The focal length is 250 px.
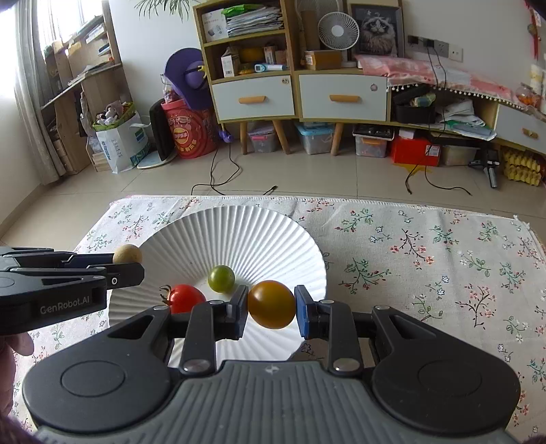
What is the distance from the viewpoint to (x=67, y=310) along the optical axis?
9.1 cm

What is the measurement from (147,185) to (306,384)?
134.8 centimetres

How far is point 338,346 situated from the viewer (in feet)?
0.21

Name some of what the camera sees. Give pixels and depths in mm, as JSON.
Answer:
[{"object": "green tomato", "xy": [221, 277], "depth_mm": 238}, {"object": "tan round fruit", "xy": [127, 254], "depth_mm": 180}, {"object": "floral cloth", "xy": [426, 259], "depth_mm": 248}, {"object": "orange tomato", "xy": [271, 304], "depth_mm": 133}, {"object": "red tomato", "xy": [185, 297], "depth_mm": 211}, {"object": "white ribbed plate", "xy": [239, 232], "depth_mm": 279}]

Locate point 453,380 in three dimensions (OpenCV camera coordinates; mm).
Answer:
(42, 34, 39)

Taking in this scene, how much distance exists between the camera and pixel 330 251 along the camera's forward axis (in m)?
0.28

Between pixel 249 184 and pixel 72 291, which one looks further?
pixel 249 184

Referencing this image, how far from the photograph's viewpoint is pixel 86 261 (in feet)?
0.53

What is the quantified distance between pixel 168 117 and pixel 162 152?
0.658 feet

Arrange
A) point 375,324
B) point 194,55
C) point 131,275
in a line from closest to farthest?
1. point 375,324
2. point 131,275
3. point 194,55

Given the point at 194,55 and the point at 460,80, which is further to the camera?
the point at 194,55

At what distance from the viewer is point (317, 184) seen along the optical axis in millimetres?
975

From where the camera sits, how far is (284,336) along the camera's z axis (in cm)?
17.9

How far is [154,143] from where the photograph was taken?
4.849 ft

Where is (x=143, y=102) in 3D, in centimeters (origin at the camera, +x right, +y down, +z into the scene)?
(-83.8, -85.7, 137.0)

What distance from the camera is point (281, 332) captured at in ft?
0.61

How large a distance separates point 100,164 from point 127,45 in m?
0.85

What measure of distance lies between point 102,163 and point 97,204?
463 mm
